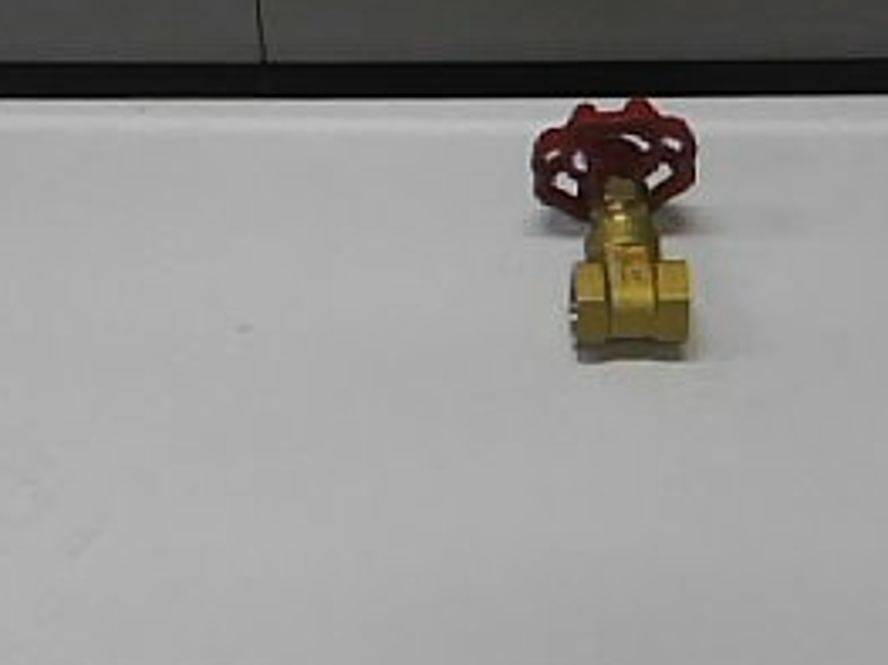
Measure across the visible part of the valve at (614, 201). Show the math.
Actual span: about 7.2 cm
Opposite edges: (614, 113), (614, 346)
Span in the image = 346 - 113 = 233 px
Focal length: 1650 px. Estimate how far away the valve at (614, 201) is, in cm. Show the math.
Distance from the camera = focal length * actual span / span in the image = 1650 * 7.2 / 233 = 51.0 cm
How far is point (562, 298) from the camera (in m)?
0.509
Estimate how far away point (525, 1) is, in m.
0.554
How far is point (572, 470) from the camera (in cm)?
46.0
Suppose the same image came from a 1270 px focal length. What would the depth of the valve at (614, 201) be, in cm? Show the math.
Distance from the camera = focal length * actual span / span in the image = 1270 * 7.2 / 233 = 39.2 cm
